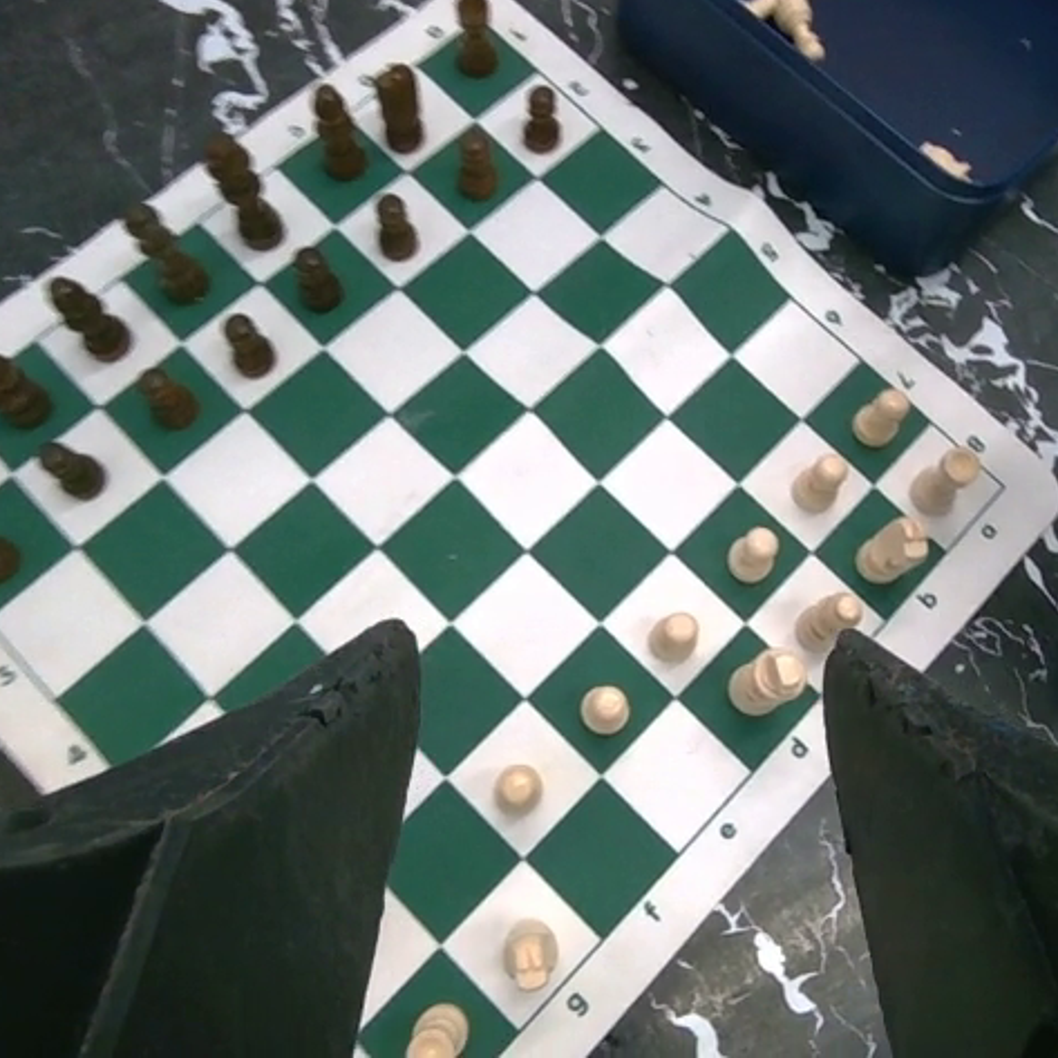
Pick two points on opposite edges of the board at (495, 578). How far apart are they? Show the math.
Actual span ≈ 33.5 cm
Edge pixels: (102, 231), (779, 828)
Apparent span = √((779 - 102)² + (828 - 231)²) = 903 px
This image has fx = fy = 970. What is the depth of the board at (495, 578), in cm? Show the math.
Depth = focal length × actual span / apparent span = 970 × 33.5 / 903 = 36.0 cm
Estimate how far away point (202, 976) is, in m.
0.074
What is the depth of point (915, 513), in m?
0.366
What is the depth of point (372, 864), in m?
0.121
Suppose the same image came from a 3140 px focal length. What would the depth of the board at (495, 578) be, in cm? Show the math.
Depth = focal length × actual span / apparent span = 3140 × 33.5 / 903 = 116.5 cm
